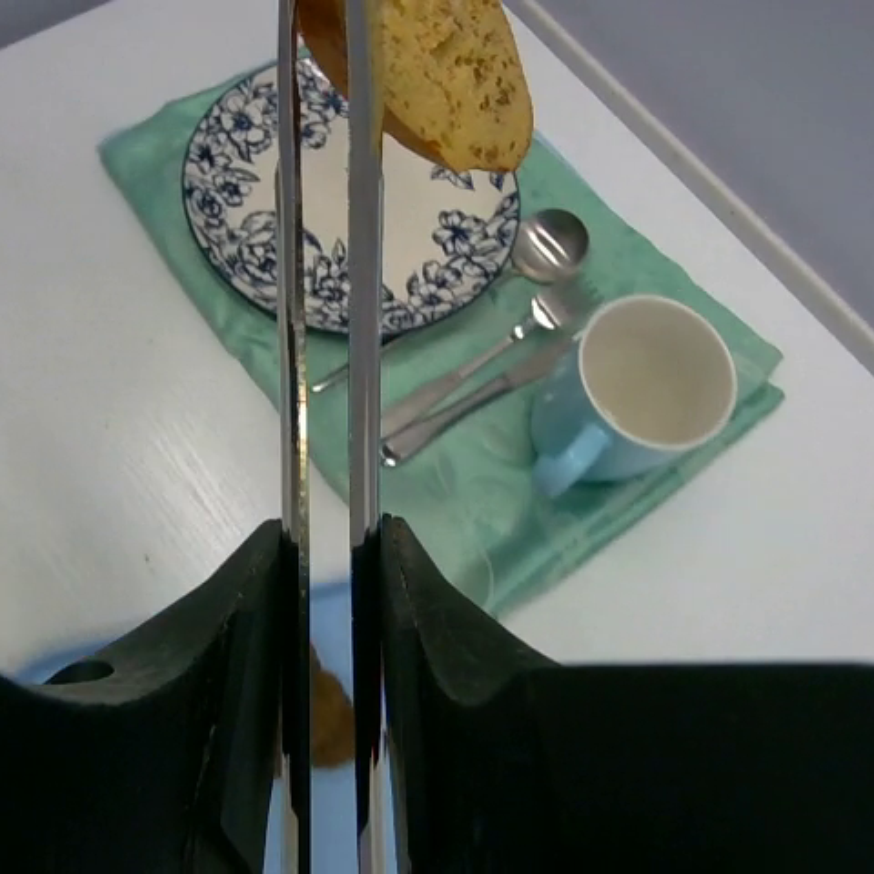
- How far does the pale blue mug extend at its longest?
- 11.4 centimetres
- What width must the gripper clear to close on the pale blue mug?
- 8.0 centimetres
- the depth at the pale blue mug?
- 41.0 centimetres
